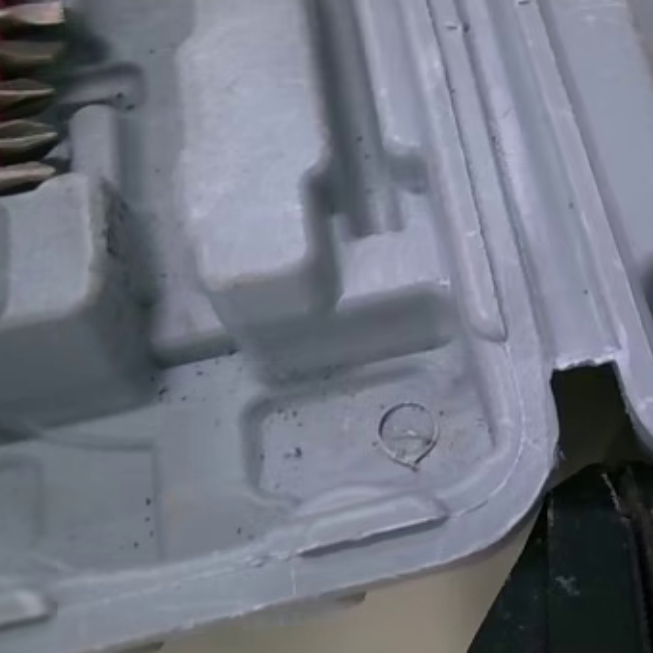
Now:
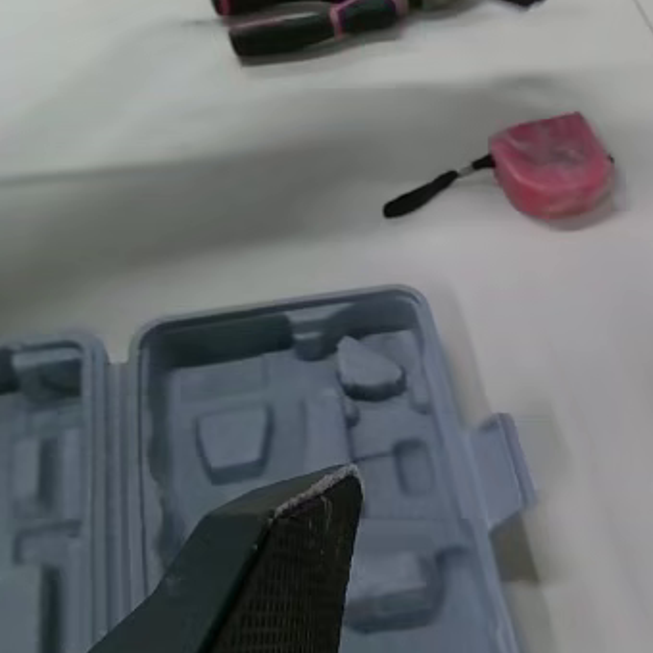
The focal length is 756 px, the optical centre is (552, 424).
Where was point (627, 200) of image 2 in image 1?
out of view
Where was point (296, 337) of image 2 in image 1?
out of view
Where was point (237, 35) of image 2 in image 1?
out of view
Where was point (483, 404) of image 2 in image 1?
out of view
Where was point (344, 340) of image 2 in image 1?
out of view
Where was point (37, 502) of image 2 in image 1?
out of view
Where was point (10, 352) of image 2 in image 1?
out of view
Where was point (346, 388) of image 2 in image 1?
out of view
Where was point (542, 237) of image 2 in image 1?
out of view
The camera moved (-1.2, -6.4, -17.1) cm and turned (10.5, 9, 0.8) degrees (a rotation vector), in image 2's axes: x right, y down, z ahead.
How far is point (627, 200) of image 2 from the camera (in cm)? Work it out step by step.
In image 1: out of view, so can't triangulate
Estimated depth: about 40.4 cm
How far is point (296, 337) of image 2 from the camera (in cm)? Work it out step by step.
In image 1: out of view, so can't triangulate
Estimated depth: about 31.7 cm
